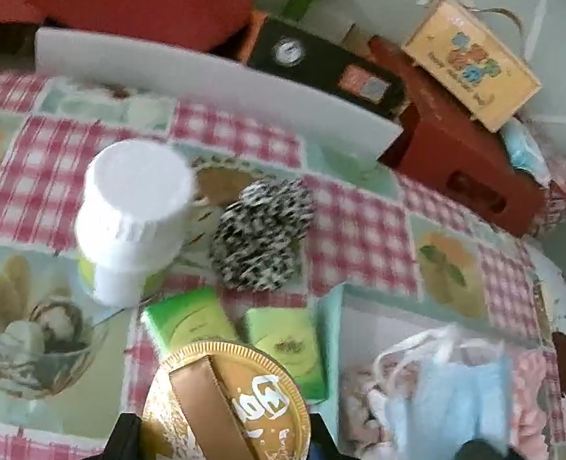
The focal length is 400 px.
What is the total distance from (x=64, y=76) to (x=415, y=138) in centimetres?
42.0

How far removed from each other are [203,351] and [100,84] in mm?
324

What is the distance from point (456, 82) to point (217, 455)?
642 mm

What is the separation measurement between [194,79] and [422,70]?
0.413 metres

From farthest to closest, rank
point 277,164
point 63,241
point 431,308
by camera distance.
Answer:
point 277,164 → point 431,308 → point 63,241

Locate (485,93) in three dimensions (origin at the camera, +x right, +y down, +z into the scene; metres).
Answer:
(0.326, -0.234, 0.552)

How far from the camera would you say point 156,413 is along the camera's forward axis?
0.097 m

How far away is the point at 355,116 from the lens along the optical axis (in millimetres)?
429

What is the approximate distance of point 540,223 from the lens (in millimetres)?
736

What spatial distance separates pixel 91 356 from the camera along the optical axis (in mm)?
207

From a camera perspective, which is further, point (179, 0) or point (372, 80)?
point (372, 80)

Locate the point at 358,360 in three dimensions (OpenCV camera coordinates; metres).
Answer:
(0.059, 0.095, 0.283)

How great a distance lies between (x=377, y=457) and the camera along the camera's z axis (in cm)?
21.8

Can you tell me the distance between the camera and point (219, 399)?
9.7cm

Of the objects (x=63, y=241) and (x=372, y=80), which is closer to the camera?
(x=63, y=241)

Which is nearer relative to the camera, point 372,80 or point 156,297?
point 156,297

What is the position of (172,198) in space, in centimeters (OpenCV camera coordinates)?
(-4.8, -1.5, 17.1)

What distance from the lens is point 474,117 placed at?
589 millimetres

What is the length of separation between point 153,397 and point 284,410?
0.122 ft

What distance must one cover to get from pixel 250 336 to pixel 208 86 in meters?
0.265

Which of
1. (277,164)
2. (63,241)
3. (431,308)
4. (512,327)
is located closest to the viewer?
(63,241)

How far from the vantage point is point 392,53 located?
1.938 feet

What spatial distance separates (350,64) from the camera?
399 millimetres
